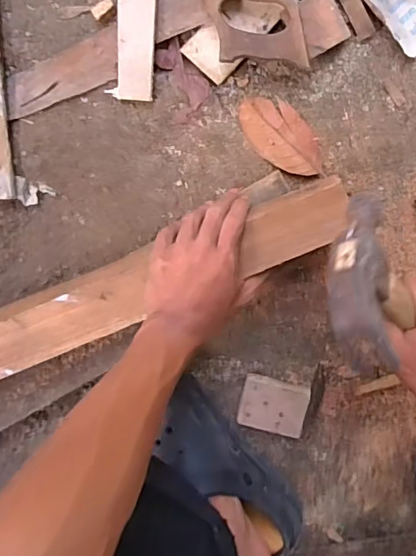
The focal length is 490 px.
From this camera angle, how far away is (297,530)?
63.3 centimetres

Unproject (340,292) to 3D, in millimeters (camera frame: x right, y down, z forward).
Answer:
(95, 8, 347)

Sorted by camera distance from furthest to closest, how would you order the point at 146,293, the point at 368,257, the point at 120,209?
1. the point at 120,209
2. the point at 146,293
3. the point at 368,257

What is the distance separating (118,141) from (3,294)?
24.5cm

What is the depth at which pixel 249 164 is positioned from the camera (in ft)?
1.832

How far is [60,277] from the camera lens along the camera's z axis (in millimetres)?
655

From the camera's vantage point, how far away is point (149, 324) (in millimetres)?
489

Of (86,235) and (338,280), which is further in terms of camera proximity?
(86,235)

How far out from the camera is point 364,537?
698mm

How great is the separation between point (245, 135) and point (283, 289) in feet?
0.621

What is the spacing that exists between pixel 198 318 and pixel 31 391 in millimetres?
255

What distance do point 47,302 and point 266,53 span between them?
33.5 cm

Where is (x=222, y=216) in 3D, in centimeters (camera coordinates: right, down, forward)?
(1.6, -6.3, 48.2)

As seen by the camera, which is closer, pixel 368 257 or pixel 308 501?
pixel 368 257

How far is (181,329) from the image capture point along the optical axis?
487mm

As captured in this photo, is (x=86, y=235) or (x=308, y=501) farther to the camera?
(x=308, y=501)

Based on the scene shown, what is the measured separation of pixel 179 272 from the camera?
487 mm

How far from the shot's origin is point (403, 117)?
514 mm

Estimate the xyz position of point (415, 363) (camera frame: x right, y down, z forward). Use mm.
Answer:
(166, 66, 391)

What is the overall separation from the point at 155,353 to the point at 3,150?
302 millimetres

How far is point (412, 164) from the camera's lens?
529 mm

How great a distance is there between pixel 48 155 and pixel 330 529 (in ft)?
1.901

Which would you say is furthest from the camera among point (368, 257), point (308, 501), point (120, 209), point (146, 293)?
point (308, 501)
